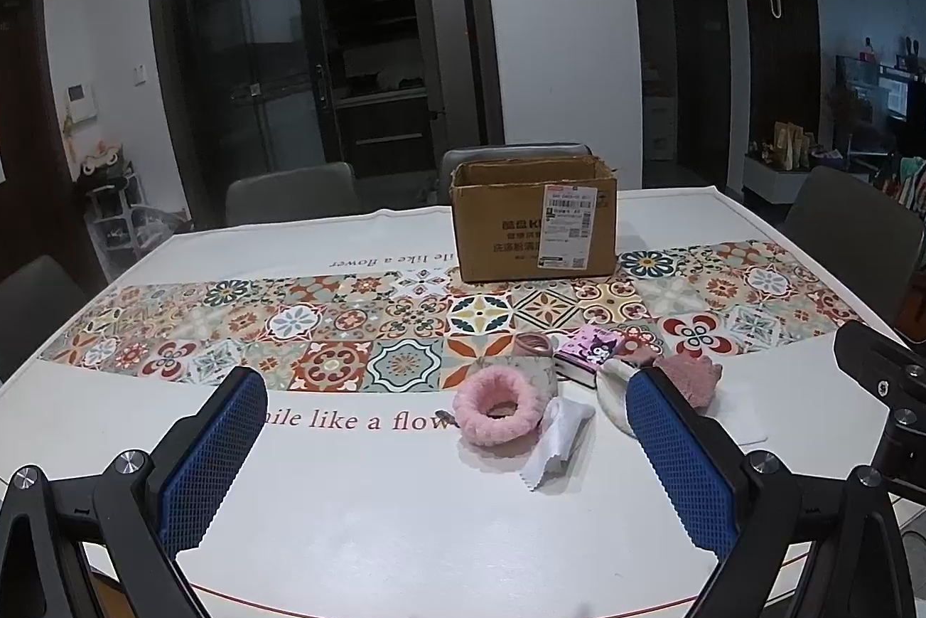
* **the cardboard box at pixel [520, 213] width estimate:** 23 centimetres.
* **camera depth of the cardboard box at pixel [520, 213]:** 59 centimetres.
